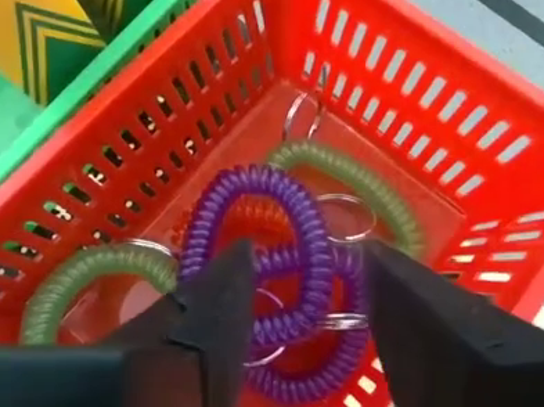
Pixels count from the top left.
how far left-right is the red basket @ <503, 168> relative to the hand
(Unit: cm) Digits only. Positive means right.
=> +5.8
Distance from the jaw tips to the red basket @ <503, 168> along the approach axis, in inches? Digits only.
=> 1.2
